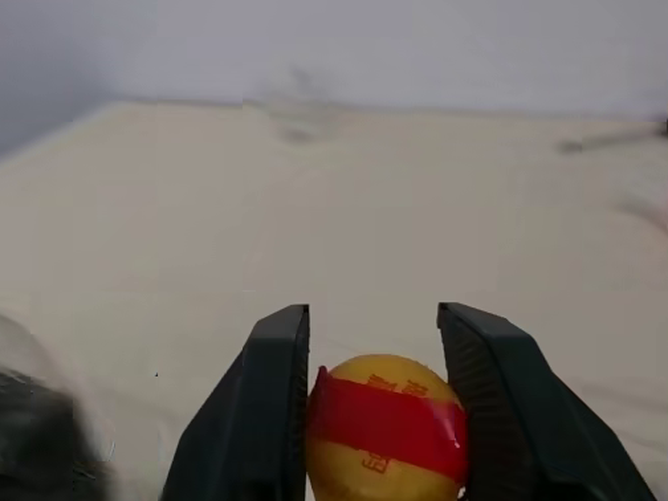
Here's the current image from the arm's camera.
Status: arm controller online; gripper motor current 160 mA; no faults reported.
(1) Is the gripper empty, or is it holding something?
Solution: Holding a rounded object
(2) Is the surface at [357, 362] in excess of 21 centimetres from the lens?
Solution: nope
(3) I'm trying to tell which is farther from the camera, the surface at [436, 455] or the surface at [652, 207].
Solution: The surface at [652, 207], by depth.
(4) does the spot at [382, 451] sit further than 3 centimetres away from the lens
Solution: yep
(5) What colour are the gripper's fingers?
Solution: The gripper's fingers are black.
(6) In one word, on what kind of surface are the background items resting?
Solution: Table
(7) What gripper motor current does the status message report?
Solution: 160 mA
